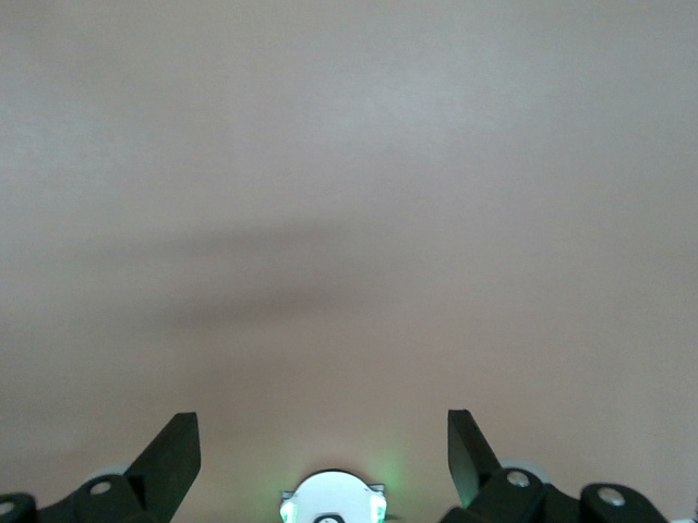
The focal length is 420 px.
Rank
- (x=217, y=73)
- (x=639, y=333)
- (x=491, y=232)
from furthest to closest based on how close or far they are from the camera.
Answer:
(x=639, y=333)
(x=491, y=232)
(x=217, y=73)

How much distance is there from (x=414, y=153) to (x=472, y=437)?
541 mm

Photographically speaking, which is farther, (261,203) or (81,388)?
(81,388)

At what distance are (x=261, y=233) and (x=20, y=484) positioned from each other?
65.0 centimetres

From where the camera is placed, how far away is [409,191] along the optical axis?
2.080ft

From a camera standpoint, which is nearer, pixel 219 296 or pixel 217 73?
pixel 217 73

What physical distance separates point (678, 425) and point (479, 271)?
47.2 cm

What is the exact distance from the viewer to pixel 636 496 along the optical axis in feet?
0.309

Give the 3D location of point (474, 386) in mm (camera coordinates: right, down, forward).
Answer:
(210, 210, 717)

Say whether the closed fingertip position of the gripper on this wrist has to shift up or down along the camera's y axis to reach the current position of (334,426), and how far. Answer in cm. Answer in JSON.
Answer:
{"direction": "down", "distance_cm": 22.5}

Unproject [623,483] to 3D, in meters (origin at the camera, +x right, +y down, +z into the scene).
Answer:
(0.500, 0.406, 0.770)

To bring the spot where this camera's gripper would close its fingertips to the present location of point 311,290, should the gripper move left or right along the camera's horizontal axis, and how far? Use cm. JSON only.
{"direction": "left", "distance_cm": 5.3}

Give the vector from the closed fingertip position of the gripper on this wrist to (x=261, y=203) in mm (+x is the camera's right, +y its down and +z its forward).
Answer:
(-125, -150, 472)

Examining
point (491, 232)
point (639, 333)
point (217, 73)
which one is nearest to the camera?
point (217, 73)

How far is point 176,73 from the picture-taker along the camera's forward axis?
1.932 ft

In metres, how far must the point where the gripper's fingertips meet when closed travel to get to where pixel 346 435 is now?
0.624

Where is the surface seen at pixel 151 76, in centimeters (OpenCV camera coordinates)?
(-28.3, -26.3, 59.0)

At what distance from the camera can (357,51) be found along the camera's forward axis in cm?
58.4

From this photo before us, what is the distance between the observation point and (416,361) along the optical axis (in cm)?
70.4

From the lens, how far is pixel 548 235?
25.69 inches

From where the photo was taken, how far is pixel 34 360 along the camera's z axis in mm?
697

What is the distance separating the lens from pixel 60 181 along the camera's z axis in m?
0.624

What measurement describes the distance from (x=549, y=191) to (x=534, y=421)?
400 mm

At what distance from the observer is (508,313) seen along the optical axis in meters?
0.684

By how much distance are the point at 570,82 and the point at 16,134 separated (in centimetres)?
80.2

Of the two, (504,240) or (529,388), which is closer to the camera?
(504,240)

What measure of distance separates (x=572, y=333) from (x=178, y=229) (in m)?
0.654
